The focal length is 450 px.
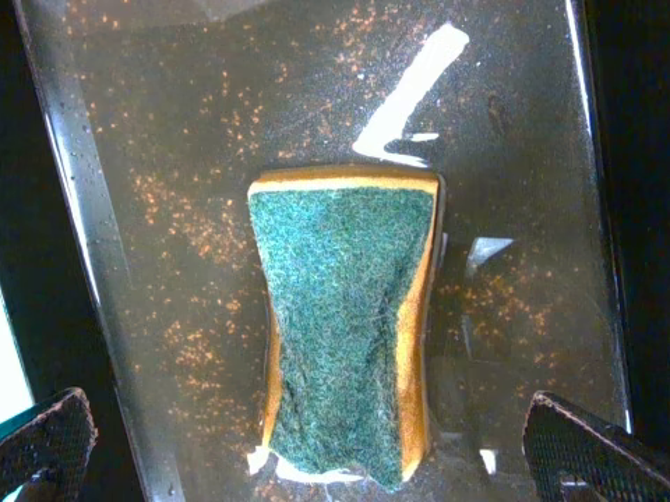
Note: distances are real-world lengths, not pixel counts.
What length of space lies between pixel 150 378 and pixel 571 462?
14.2 cm

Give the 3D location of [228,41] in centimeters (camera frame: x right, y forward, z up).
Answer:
(-3.5, 14.6, 6.9)

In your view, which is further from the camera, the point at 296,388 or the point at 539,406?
the point at 296,388

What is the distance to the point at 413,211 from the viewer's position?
0.396ft

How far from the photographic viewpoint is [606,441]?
7.4cm

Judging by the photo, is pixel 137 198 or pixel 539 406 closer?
pixel 539 406

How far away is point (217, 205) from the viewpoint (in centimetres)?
15.6

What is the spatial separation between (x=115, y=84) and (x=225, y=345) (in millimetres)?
100

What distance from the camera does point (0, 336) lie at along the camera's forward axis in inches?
7.04

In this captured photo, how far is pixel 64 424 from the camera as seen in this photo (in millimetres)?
83

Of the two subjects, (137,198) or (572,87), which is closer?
(572,87)

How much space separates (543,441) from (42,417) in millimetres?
94

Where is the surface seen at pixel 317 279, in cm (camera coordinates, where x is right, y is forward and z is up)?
(-0.5, 12.5, -0.8)

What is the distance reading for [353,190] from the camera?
12.1 centimetres

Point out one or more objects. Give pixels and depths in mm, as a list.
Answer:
- sponge (344, 328): 127 mm
- black tray (624, 209): 133 mm

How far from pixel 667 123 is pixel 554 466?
0.271ft

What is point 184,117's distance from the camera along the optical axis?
5.98 inches

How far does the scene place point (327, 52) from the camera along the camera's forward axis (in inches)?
5.63
